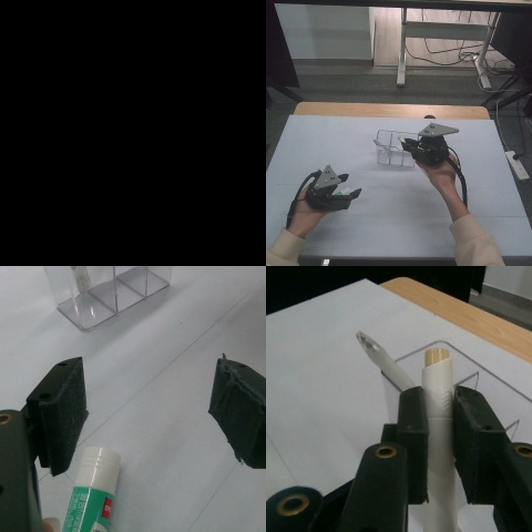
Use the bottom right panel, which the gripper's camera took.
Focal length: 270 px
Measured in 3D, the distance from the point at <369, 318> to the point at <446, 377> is 38 cm.
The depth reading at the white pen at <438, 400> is 9 cm.
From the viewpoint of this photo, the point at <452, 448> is 9 cm away.
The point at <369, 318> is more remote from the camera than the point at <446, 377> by 35 cm.
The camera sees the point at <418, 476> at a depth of 7 cm.
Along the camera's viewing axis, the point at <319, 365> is 36 cm out.
